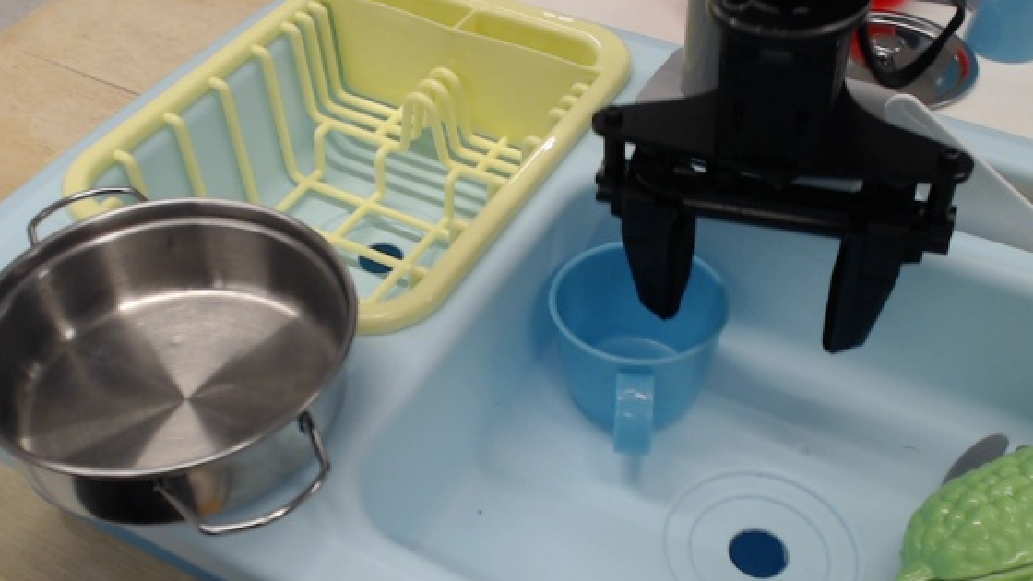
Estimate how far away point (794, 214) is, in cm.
31.6
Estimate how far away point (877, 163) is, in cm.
29.5
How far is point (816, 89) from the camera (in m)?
0.279
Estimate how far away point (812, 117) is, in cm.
28.4
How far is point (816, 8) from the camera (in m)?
0.260
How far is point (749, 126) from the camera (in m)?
0.292
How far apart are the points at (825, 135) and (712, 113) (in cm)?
3.8
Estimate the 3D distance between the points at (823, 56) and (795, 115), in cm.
1.9
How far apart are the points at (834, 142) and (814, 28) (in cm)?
4.9
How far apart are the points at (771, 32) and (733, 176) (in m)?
0.067
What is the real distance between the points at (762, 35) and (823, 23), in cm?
1.4
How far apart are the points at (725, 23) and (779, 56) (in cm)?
1.7
